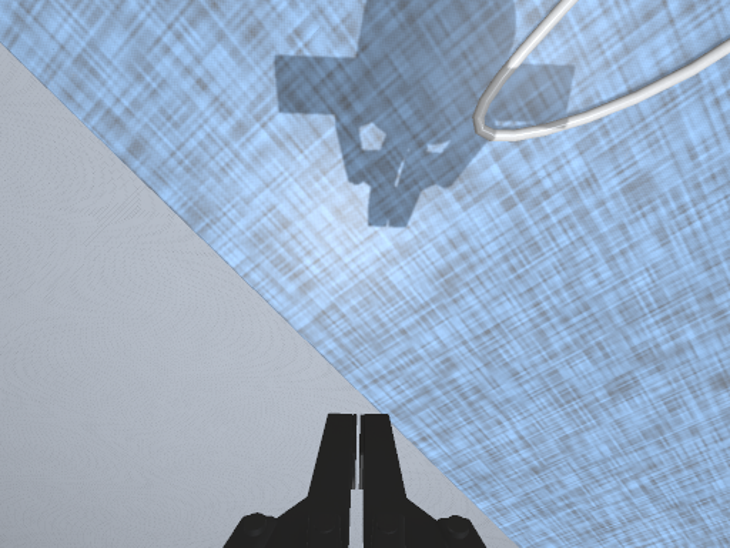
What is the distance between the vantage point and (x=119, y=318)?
993mm

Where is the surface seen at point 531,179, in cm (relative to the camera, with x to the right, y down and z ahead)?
(8.7, -4.9, 20.1)

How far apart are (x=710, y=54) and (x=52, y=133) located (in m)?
1.029

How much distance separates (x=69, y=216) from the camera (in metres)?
0.872

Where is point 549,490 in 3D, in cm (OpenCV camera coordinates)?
(14.8, 17.4, 31.0)

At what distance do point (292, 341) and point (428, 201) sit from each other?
2.820 feet

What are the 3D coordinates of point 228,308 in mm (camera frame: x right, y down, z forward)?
(-343, 88, 970)

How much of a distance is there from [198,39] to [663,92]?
21.8cm

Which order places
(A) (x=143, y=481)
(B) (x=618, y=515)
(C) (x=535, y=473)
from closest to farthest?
(C) (x=535, y=473), (B) (x=618, y=515), (A) (x=143, y=481)

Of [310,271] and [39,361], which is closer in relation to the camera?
[310,271]

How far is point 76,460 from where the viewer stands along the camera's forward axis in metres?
1.243

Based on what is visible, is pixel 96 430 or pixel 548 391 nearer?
pixel 548 391

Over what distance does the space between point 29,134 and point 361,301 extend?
0.939m

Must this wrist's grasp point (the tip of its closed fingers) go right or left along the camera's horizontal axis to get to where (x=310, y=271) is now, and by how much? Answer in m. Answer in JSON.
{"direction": "left", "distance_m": 0.030}

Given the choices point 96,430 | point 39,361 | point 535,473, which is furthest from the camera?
point 96,430

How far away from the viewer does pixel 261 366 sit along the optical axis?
1.048m

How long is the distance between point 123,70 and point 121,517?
67.09 inches

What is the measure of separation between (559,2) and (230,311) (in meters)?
0.938

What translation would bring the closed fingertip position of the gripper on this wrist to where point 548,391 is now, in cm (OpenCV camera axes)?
(12.8, 2.9, 13.5)

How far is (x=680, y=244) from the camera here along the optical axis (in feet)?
0.704

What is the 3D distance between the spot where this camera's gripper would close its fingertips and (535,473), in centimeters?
24.2

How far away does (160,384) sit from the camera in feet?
3.571

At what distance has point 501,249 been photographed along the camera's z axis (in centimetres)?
21.9

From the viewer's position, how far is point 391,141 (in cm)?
19.5

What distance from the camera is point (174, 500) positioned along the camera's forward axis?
1.320m
